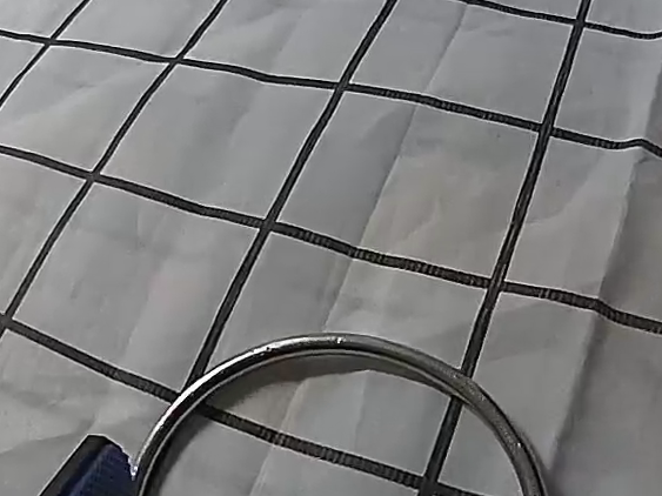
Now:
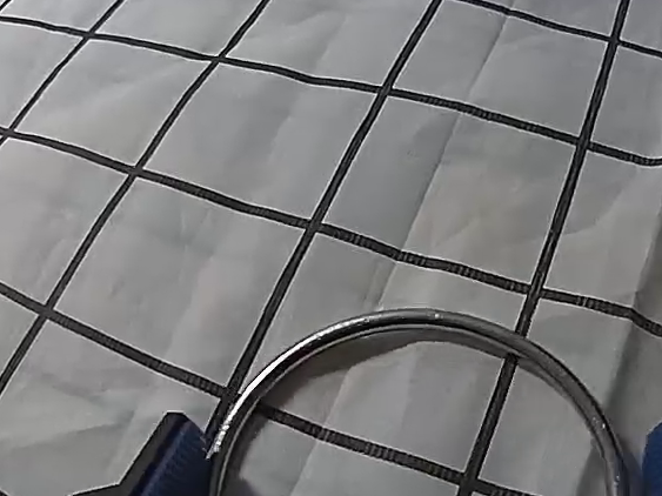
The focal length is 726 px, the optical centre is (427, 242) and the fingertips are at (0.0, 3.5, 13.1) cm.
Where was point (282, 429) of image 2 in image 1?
[235, 434]
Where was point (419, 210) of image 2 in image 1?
[376, 206]
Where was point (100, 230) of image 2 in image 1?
[58, 237]
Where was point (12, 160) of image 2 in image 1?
out of view
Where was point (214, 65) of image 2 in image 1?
[172, 66]
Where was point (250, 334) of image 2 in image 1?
[203, 338]
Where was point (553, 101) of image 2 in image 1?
[515, 88]
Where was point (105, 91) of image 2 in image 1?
[65, 96]
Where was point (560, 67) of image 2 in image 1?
[523, 53]
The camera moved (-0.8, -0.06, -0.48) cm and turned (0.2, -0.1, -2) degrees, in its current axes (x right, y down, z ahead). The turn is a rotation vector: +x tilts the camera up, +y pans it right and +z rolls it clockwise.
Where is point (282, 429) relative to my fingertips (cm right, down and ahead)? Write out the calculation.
In image 1: (235, 434)
Lens distortion: too large to triangulate
Estimated depth ≈ 12.4 cm
Right of the camera ≈ -2.6 cm
Down from the camera ≈ 3.3 cm
Offset = (right, down, depth) - fingertips = (-2.6, 3.3, 12.4) - (0.0, 3.5, 13.1) = (-2.6, -0.2, -0.7) cm
Is that point where the fingertips would close? maybe
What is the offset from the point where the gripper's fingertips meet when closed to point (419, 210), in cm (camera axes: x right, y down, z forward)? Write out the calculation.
In image 1: (376, 206)
Lens distortion: small
Without the rotation = (376, 206) rotated by (-0.2, 0.1, 2) degrees = (379, 207)
Parallax in x = 379 - 419 = -40 px
Pixels from centre = 379 - 427 = -48 px
Depth = (focal length * move right - pixels from centre * move ahead) / parallax = (726 * (-0.8) - (-48) * (-0.48)) / (-40) = (-580.8 - 23.04) / (-40) = -603.84 / (-40) = 15.1 cm
Right of the camera = (x - centre x) * depth / focal length = (419 - 427) * 15.1 / 726 = -0.2 cm
Down from the camera = (y - centre y) * depth / focal length = (210 - 242) * 15.1 / 726 = -0.7 cm
Offset = (right, down, depth) - fingertips = (-0.2, -0.7, 15.1) - (0.0, 3.5, 13.1) = (-0.2, -4.2, 2.0) cm
Is that point where the fingertips would close? no
